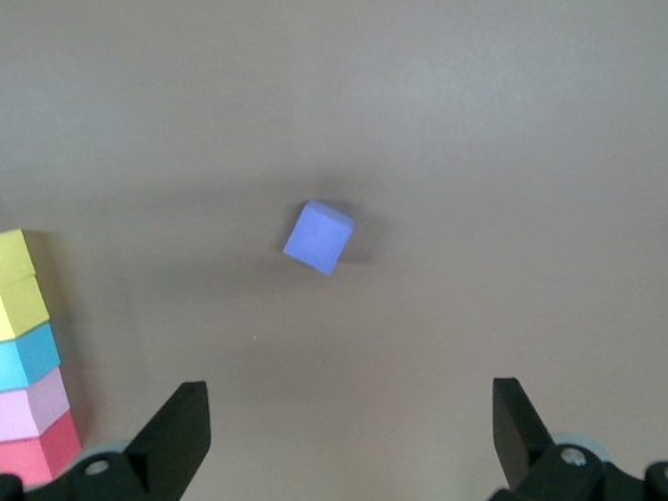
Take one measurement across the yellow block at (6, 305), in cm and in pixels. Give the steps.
True size ≈ 6.1 cm
Endpoints: (1, 288), (17, 337)
Apparent size = √((17 − 1)² + (337 − 288)²) = 52 px
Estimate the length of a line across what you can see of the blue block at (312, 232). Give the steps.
True size ≈ 6.0 cm
Endpoints: (295, 224), (343, 248)
Apparent size = √((343 − 295)² + (248 − 224)²) = 54 px
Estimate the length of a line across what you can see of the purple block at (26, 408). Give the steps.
True size ≈ 6.4 cm
Endpoints: (19, 388), (37, 436)
Apparent size = √((37 − 19)² + (436 − 388)²) = 51 px
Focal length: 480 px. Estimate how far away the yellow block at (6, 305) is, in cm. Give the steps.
Depth = focal length × true size ÷ apparent size = 480 × 6.1 ÷ 52 = 56.3 cm
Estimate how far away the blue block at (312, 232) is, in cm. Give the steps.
Depth = focal length × true size ÷ apparent size = 480 × 6.0 ÷ 54 = 53.3 cm
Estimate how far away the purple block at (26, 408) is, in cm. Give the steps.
Depth = focal length × true size ÷ apparent size = 480 × 6.4 ÷ 51 = 60.2 cm
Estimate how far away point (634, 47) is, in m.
0.562
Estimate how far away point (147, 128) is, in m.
0.577
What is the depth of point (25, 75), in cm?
56.5
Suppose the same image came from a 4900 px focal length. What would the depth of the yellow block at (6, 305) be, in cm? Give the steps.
Depth = focal length × true size ÷ apparent size = 4900 × 6.1 ÷ 52 = 574.8 cm
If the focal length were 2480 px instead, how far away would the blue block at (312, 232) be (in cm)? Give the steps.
Depth = focal length × true size ÷ apparent size = 2480 × 6.0 ÷ 54 = 275.6 cm
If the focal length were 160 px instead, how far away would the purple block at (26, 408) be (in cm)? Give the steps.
Depth = focal length × true size ÷ apparent size = 160 × 6.4 ÷ 51 = 20.1 cm
